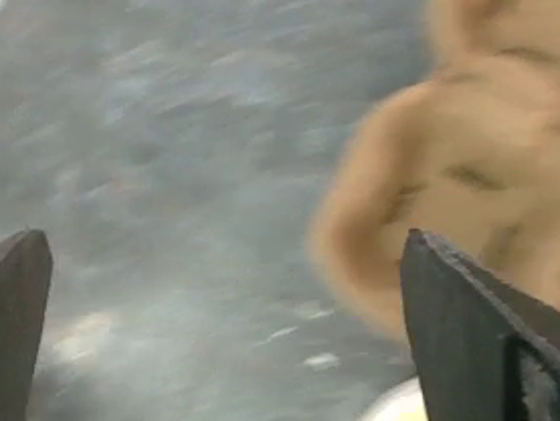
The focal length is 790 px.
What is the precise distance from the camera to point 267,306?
1.317 feet

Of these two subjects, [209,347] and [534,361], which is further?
[209,347]

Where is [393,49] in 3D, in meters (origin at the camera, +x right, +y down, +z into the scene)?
(0.058, -0.082, 0.402)

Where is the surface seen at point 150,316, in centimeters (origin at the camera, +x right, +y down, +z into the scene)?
(-6.6, 5.4, 40.7)

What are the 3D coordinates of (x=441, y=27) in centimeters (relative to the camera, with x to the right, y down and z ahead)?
(6.8, -7.8, 33.4)

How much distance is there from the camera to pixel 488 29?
369 mm

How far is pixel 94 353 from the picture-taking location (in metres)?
0.409

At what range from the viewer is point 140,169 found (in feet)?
1.351

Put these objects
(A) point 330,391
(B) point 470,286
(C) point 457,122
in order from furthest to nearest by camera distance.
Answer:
(A) point 330,391, (C) point 457,122, (B) point 470,286

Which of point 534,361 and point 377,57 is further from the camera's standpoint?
point 377,57

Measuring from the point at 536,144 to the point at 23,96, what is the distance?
0.867 ft

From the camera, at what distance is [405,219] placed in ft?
1.204

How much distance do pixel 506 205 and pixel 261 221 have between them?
0.119 metres

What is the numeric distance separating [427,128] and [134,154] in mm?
157

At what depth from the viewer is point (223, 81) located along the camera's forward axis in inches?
16.14

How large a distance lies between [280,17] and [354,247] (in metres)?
0.138

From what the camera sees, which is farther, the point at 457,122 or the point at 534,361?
the point at 457,122

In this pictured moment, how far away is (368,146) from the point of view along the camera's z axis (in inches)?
13.05

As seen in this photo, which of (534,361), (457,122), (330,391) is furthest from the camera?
(330,391)

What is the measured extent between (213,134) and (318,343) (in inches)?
4.62

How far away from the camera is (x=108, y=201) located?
1.353 ft

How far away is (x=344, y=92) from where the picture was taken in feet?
1.324
